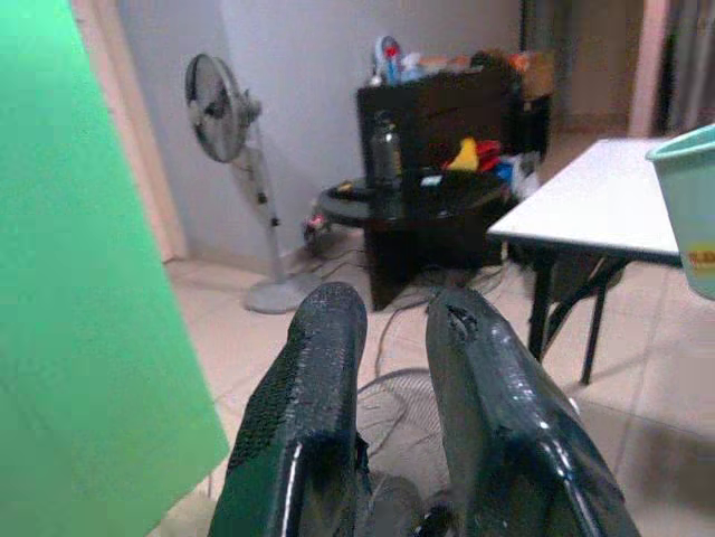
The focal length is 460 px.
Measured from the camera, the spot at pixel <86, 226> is 239 millimeters away.
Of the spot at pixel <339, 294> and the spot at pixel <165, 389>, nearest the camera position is the spot at pixel <339, 294>.
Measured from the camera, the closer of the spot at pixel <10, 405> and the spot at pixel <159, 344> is the spot at pixel <10, 405>.
